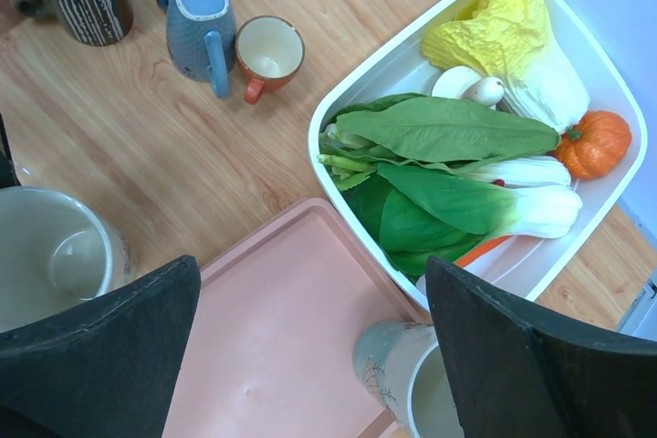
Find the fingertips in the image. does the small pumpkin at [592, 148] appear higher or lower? higher
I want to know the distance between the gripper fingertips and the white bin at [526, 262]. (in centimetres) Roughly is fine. roughly 36 cm
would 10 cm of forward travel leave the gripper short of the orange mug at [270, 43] yes
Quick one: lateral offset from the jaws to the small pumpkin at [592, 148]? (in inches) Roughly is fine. right 12 in
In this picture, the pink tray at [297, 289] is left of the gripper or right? left
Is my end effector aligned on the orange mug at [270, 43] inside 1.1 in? no
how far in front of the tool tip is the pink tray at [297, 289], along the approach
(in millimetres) roughly 110 mm
